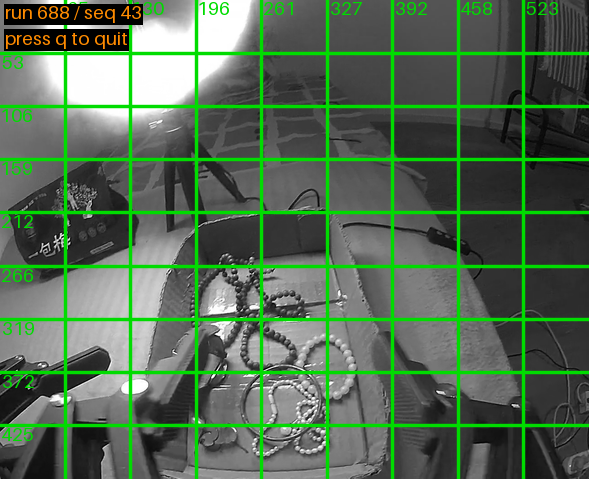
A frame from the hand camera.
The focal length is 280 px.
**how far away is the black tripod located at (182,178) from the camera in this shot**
~32.1 cm

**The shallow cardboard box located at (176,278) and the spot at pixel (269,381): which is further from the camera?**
The shallow cardboard box located at (176,278)

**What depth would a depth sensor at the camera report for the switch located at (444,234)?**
~34.5 cm

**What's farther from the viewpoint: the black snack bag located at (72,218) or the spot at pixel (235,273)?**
The black snack bag located at (72,218)

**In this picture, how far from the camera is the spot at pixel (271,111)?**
~84.3 cm

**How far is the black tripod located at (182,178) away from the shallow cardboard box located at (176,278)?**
~12.8 cm

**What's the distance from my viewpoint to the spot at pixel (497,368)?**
~20.9 cm

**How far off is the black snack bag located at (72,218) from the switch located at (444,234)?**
~56.3 cm

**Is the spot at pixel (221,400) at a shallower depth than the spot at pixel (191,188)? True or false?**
True

